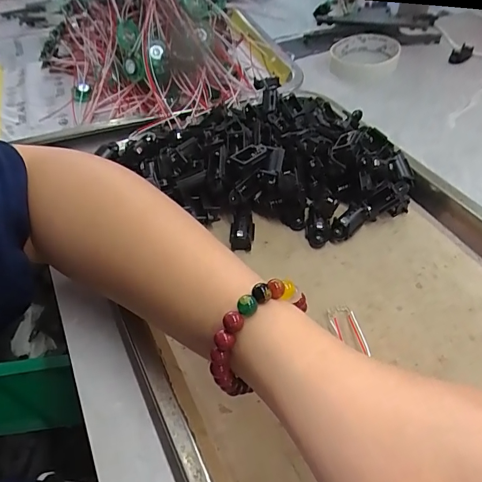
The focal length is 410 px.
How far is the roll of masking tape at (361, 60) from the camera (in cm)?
49.3
